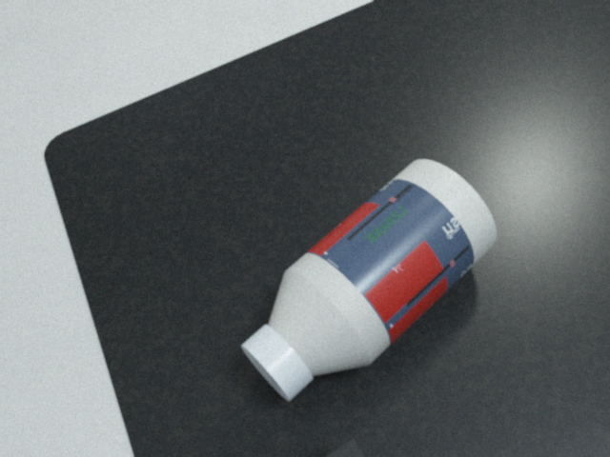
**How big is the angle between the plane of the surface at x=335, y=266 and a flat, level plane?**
~8°

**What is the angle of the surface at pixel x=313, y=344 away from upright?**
~44°

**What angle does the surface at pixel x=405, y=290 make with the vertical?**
~39°

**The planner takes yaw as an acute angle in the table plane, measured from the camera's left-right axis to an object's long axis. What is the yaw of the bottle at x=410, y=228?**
~42°

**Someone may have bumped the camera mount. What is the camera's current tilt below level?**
~57°

